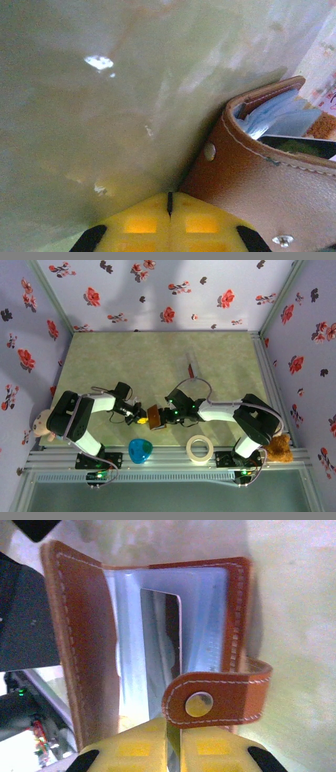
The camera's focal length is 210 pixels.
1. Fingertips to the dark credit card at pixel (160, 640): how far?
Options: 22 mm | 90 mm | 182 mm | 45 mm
45 mm
